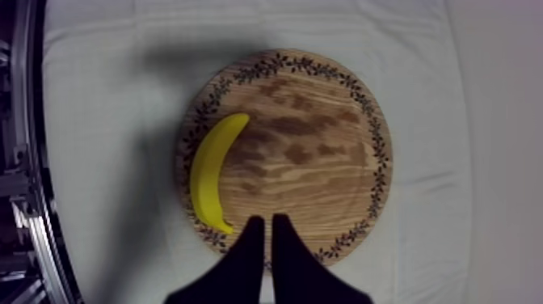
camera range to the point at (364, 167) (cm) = 44.3
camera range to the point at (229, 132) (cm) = 35.9
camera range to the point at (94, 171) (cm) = 34.1
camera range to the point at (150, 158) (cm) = 36.3
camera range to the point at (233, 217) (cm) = 39.1
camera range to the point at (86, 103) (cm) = 33.5
